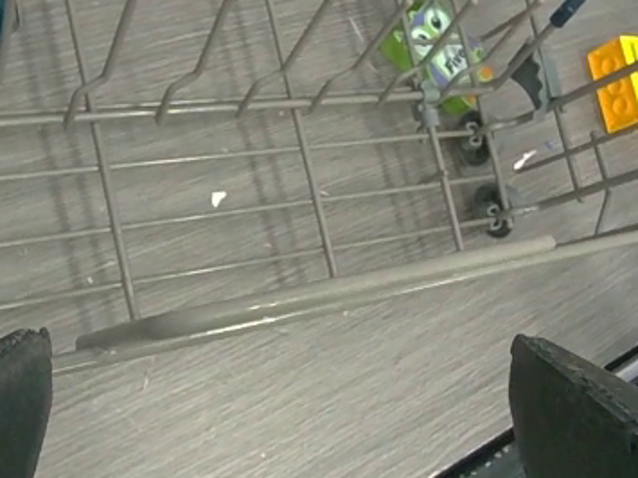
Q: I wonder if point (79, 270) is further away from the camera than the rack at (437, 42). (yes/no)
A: No.
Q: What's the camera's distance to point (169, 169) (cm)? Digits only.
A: 40.6
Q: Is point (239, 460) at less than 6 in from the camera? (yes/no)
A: No.
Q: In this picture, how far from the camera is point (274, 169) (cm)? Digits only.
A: 43.7
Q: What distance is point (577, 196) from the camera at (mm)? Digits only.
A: 451
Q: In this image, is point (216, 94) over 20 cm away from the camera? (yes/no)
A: Yes.
